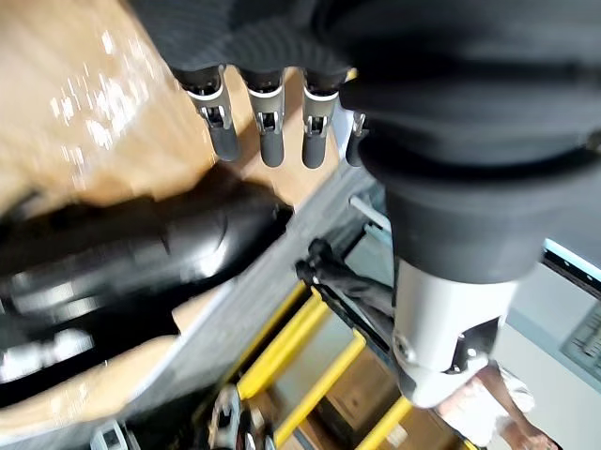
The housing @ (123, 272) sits 25 cm from the camera.
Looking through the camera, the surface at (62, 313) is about 24 cm away.
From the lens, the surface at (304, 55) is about 7 cm away.
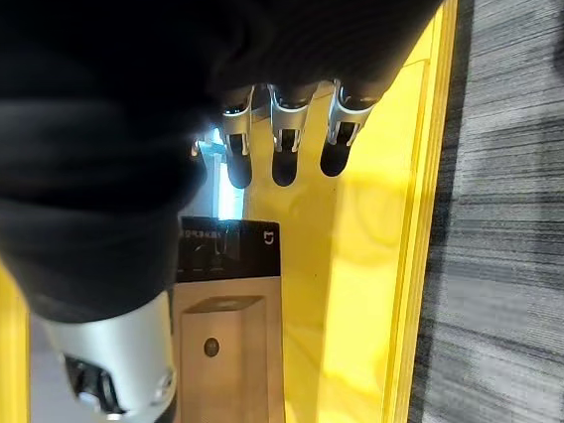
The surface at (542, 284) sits 45 cm from the camera.
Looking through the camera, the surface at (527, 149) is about 47 cm away.
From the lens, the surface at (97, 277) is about 7 cm away.
